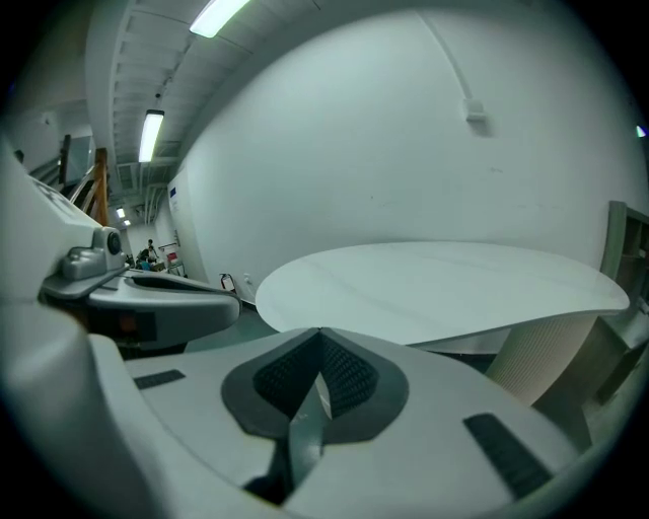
Prompt: Give the depth of the white round table at x=435, y=284 relative to the camera. Round it.
Response: Roughly 0.30 metres

Prompt: Distance of pixel x=228, y=301 from the lens? Round it.
Response: Roughly 0.10 metres

Prompt: Quick one: depth of pixel x=414, y=221? Round it.
Response: Roughly 0.65 metres

Prompt: Which is farther out, pixel x=424, y=230 or pixel x=306, y=203?
Response: Pixel x=306, y=203

Prompt: How far is the white round table at x=435, y=284 to pixel x=369, y=175? Round it.
Response: Roughly 0.59 metres

Prompt: From the viewpoint of this shot, is pixel x=461, y=309 under 0.1 metres away? Answer yes or no.
Response: No

